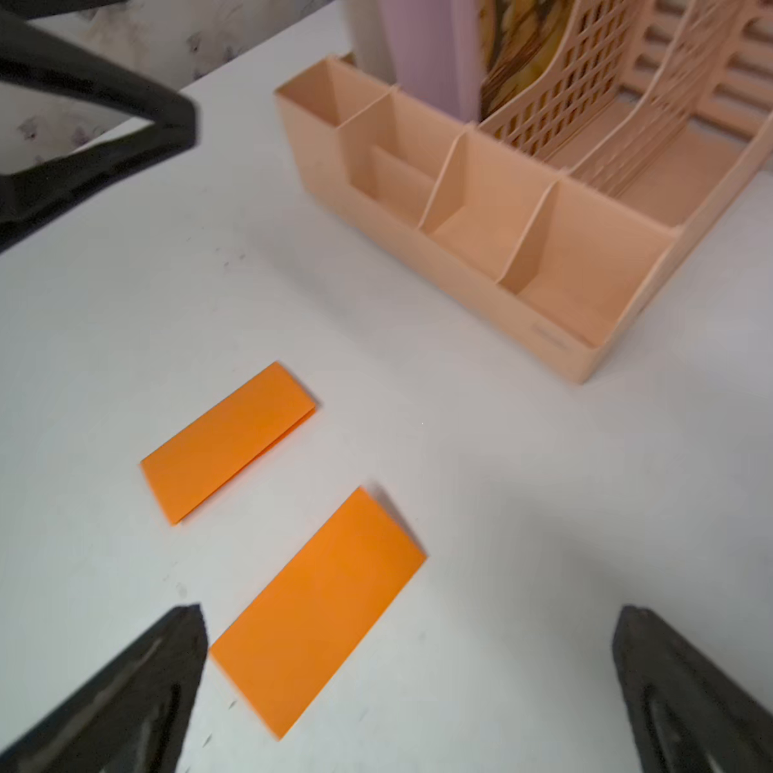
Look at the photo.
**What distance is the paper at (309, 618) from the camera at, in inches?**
10.1 in.

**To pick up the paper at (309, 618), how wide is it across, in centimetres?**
6.1 cm.

